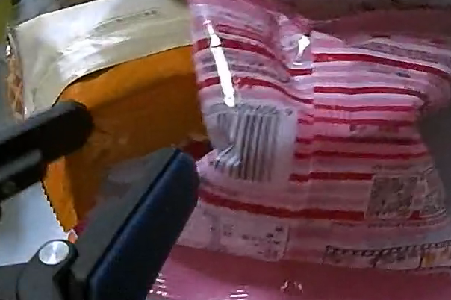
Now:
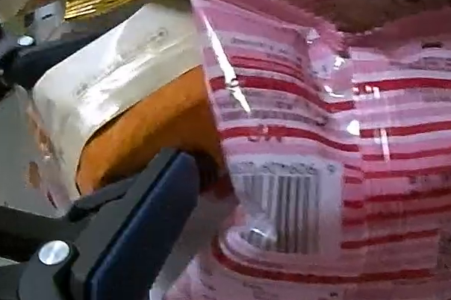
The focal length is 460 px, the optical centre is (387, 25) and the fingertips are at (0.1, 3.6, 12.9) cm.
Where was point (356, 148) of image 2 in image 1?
[310, 101]
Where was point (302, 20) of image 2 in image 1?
[275, 7]
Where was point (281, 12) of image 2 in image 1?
[259, 0]
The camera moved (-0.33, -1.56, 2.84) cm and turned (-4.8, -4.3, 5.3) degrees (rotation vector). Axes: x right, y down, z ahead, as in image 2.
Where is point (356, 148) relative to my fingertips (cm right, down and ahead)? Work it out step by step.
Match in image 1: (310, 101)
Lens distortion: small
Without the rotation = (310, 101) rotated by (4.8, 4.3, -5.3) degrees = (351, 66)
Parallax in y = 66 - 148 = -82 px
Pixels from centre = 66 - 25 = 41 px
Depth = (focal length * move down - pixels from centre * move ahead) / parallax = (460 * (-1.56) - 41 * 2.84) / (-82) = (-717.6 - 116.44) / (-82) = -834.04 / (-82) = 10.2 cm
Right of the camera = (x - centre x) * depth / focal length = (356 - 387) * 10.2 / 460 = -0.7 cm
Down from the camera = (y - centre y) * depth / focal length = (148 - 25) * 10.2 / 460 = 2.7 cm
From the fingertips = (right, down, depth) - fingertips = (-0.7, 2.7, 10.2) - (0.1, 3.6, 12.9) = (-0.8, -0.9, -2.7) cm
Between the fingers? maybe
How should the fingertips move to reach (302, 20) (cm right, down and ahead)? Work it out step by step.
Match in image 1: (275, 7)
Lens distortion: small
Without the rotation = (275, 7) rotated by (4.8, 4.3, -5.3) degrees = (307, -22)
Parallax in y = -22 - 20 = -42 px
Pixels from centre = -22 - 25 = -47 px
Depth = (focal length * move down - pixels from centre * move ahead) / parallax = (460 * (-1.56) - (-47) * 2.84) / (-42) = (-717.6 - (-133.48)) / (-42) = -584.12 / (-42) = 13.9 cm
Right of the camera = (x - centre x) * depth / focal length = (302 - 387) * 13.9 / 460 = -2.6 cm
Down from the camera = (y - centre y) * depth / focal length = (20 - 25) * 13.9 / 460 = -0.2 cm
From the fingertips = (right, down, depth) - fingertips = (-2.6, -0.2, 13.9) - (0.1, 3.6, 12.9) = (-2.7, -3.8, 1.0) cm
Between the fingers? no
